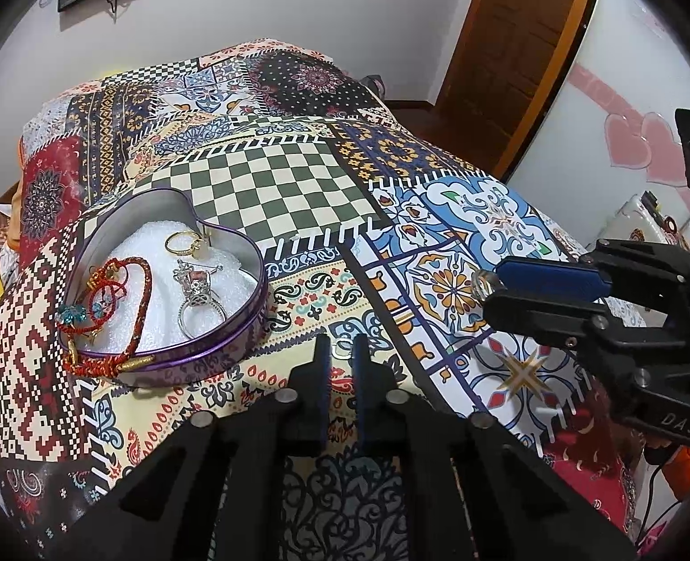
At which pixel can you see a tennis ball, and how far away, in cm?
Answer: No tennis ball in view.
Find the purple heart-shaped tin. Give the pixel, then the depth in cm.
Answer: (173, 344), 8.6 centimetres
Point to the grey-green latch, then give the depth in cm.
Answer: Can't see any grey-green latch.
